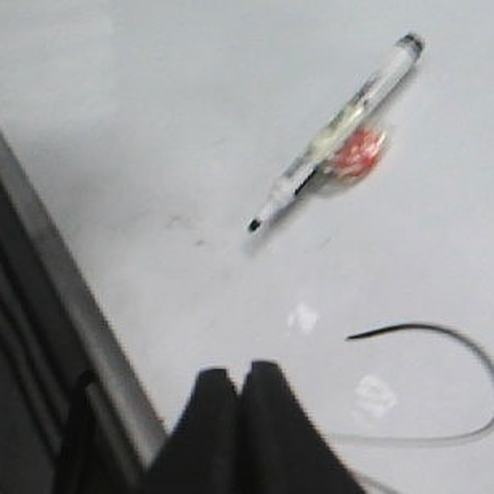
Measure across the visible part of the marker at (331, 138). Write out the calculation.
Actual size ≈ 14.1 cm
Opposite edges: (250, 231), (418, 39)
Size in the image = √((418 - 250)² + (231 - 39)²) = 255 px
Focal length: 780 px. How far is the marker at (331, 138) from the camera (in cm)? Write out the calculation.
Depth = focal length × actual size / size in the image = 780 × 14.1 / 255 = 43.1 cm
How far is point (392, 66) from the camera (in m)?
0.433
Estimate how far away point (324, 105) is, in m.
0.464
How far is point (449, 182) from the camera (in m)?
0.397
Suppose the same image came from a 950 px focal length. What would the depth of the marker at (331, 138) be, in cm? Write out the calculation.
Depth = focal length × actual size / size in the image = 950 × 14.1 / 255 = 52.5 cm
